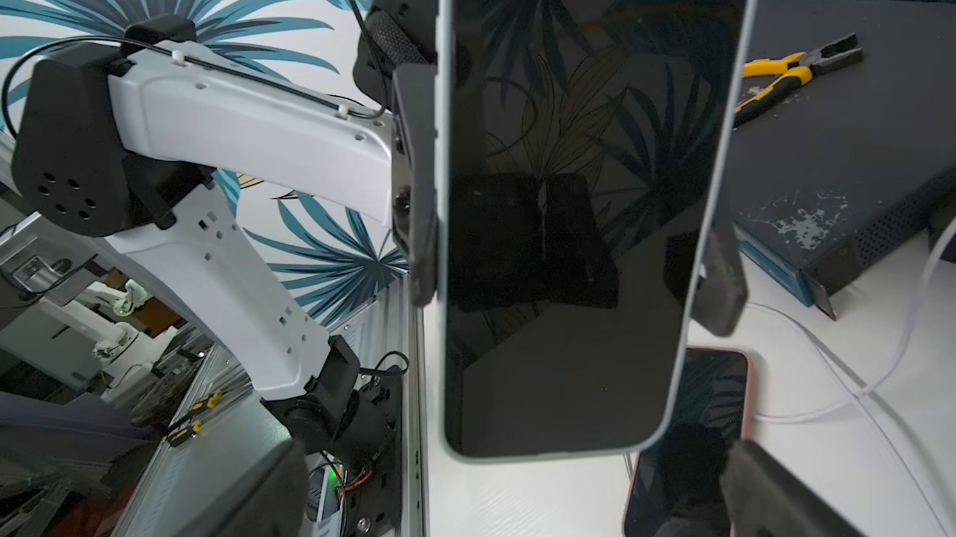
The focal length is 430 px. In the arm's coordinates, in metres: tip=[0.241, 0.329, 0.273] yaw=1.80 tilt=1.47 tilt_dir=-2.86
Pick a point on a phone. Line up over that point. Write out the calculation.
Phone: at (594, 157)
Going straight down, the gripper lands: below the image
Gap right in the image ≈ 0.041 m
Gap up in the image ≈ 0.046 m
Image right, in the arm's axes = (cos(yaw), sin(yaw)) = (cos(1.80), sin(1.80)) = (-0.227, 0.974)
Image up, in the arm's axes = (-sin(yaw), cos(yaw)) = (-0.974, -0.227)
Move = gap right * image right + gap up * image up = 0.041 * (-0.227, 0.974) + 0.046 * (-0.974, -0.227) = (-0.054, 0.029) m
Target = tip + move = (0.241, 0.329) + (-0.054, 0.029) = (0.187, 0.358) m
Length of the move = sqrt((-0.054)^2 + 0.029^2) = 0.061 m
Lined up already (within 0.02 m)? 0.061 >= 0.02, so no
